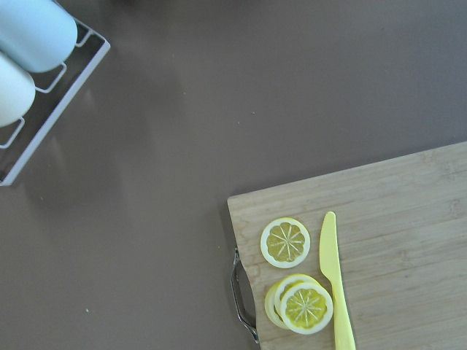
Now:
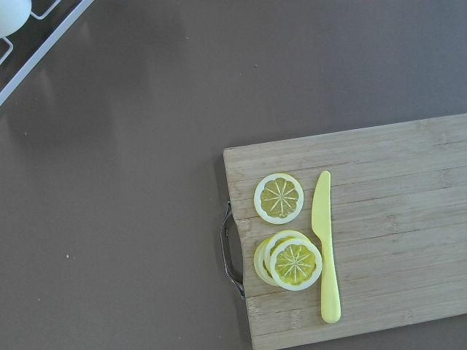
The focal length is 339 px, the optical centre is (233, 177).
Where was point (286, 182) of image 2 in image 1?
[291, 226]
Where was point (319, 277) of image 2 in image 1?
[331, 319]
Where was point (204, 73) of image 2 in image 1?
[203, 124]
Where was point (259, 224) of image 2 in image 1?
[267, 269]
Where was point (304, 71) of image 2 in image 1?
[301, 111]
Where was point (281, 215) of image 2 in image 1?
[288, 259]
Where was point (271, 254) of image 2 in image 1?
[280, 299]
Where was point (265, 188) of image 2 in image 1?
[270, 234]
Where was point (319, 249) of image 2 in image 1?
[330, 290]
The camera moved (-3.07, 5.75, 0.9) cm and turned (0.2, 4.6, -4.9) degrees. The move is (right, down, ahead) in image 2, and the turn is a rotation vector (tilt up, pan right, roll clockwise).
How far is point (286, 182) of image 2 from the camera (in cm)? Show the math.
In image 1: (291, 226)
Lens distortion: small
With the camera's turn undone = (291, 226) rotated by (-0.2, -4.6, 4.9) degrees = (259, 230)
Disparity in y = 230 - 182 = 48 px
Pixels from centre = 230 - 177 = 53 px
Depth = (focal length * move down - pixels from centre * move ahead) / disparity = (339 * 5.75 - 53 * 0.9) / 48 = (1949.25 - 47.7) / 48 = 1901.55 / 48 = 39.6 cm
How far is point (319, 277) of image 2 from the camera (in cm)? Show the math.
In image 1: (331, 319)
Lens distortion: small
With the camera's turn undone = (331, 319) rotated by (-0.2, -4.6, 4.9) degrees = (290, 324)
Disparity in y = 324 - 277 = 47 px
Pixels from centre = 324 - 177 = 147 px
Depth = (focal length * move down - pixels from centre * move ahead) / disparity = (339 * 5.75 - 147 * 0.9) / 47 = (1949.25 - 132.3) / 47 = 1816.95 / 47 = 38.7 cm
